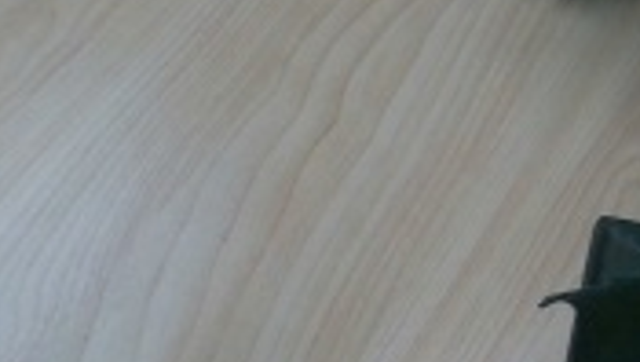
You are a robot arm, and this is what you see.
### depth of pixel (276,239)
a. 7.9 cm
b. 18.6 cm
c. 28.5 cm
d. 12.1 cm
c. 28.5 cm

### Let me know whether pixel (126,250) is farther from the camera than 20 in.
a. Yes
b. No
b. No

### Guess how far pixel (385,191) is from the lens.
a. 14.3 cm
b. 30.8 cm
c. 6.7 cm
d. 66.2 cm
b. 30.8 cm

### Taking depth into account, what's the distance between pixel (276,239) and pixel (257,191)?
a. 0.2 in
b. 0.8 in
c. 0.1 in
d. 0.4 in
b. 0.8 in

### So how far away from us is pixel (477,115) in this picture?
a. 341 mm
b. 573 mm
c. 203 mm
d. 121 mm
a. 341 mm

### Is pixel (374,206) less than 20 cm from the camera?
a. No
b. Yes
a. No

